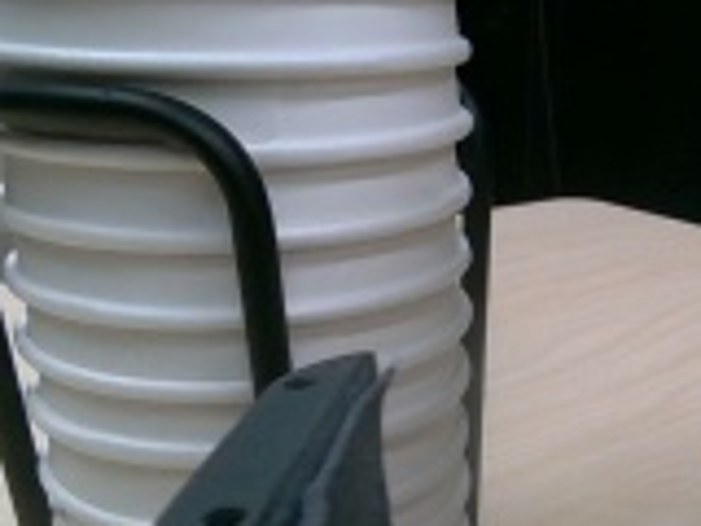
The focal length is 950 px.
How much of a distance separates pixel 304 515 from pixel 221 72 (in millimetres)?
86

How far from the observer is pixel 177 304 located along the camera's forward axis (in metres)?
0.16

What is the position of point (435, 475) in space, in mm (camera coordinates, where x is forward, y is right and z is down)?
(189, 17, 43)

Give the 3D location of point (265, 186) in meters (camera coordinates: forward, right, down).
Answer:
(0.151, -0.012, -0.011)

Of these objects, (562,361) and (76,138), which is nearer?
(76,138)

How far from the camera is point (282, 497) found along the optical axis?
8.0 cm

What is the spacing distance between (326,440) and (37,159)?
0.09m

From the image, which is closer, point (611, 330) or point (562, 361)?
point (562, 361)

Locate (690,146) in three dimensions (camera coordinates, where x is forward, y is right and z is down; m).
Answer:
(1.078, 0.396, -0.139)

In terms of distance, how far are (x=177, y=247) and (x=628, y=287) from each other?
363 millimetres

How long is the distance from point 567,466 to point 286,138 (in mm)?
182

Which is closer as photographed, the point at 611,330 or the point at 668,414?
the point at 668,414

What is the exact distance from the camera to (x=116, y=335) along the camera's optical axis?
0.17m

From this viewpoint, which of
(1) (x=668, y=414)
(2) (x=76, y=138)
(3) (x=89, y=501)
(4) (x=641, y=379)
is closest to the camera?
(2) (x=76, y=138)

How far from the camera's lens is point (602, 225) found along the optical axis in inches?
24.25

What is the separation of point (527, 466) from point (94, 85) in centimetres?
19.5

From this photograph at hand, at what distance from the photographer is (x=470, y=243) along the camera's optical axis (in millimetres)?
205

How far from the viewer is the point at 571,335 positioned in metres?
0.41

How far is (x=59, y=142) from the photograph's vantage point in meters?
0.16

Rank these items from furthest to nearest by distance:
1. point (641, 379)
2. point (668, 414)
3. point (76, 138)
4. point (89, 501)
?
1. point (641, 379)
2. point (668, 414)
3. point (89, 501)
4. point (76, 138)

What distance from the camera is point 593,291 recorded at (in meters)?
0.48

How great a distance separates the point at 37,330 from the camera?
0.18 metres

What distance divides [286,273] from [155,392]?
0.03 metres
